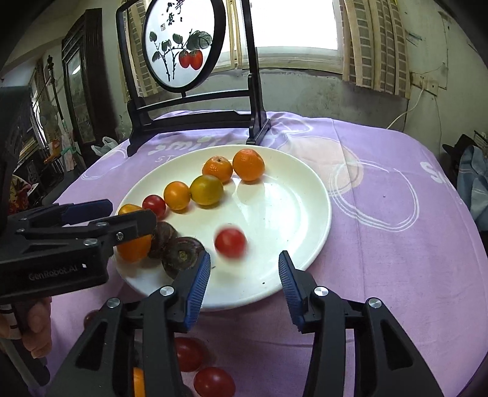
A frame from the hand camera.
Q1. the red tomato @ (231, 243), width
No need to be exact.
A1. 3 cm.

Q2. Can you tell how far the dark wrinkled fruit @ (165, 232) is from the camera? No need to be exact.
A2. 18 cm.

Q3. Of the red tomato @ (231, 243) and the white plate @ (283, 211), which lies nearer to the camera?
A3. The red tomato.

